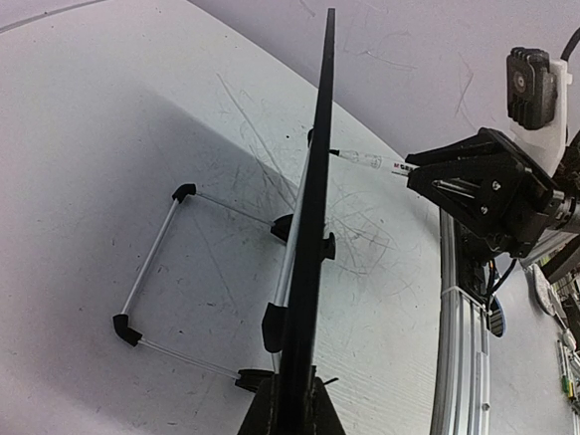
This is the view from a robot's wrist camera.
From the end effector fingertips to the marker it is 0.168 meters.
